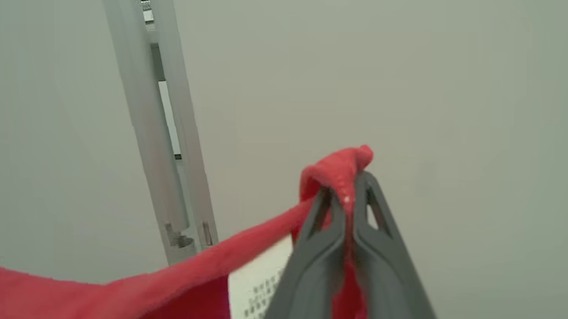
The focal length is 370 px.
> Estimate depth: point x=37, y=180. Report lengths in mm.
approximately 565 millimetres
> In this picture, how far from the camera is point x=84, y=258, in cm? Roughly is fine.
approximately 59 centimetres
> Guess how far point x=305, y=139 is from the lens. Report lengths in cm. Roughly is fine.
approximately 47 centimetres
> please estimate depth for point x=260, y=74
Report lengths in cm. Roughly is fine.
approximately 46 centimetres
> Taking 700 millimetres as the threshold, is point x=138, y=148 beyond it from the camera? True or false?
false
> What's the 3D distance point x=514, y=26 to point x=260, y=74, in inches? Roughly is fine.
approximately 12 inches
